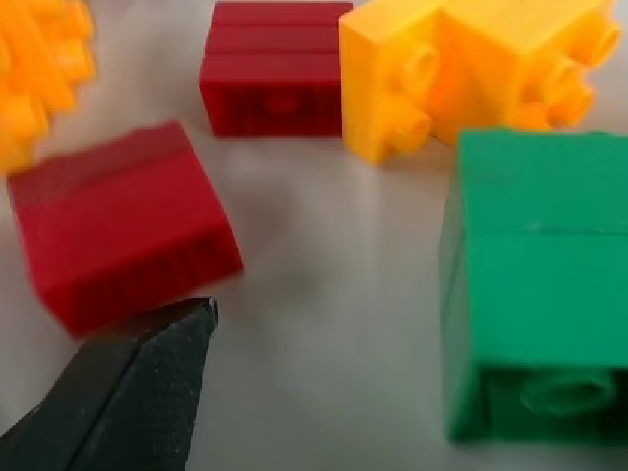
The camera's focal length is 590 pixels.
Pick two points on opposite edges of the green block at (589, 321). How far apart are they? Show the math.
Physical size ~ 4.8 cm
Opposite edges: (589, 133), (589, 444)
Size in the image = 444 - 133 = 311 px
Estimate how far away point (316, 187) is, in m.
0.121
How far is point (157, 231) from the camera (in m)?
0.094
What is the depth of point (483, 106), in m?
0.112
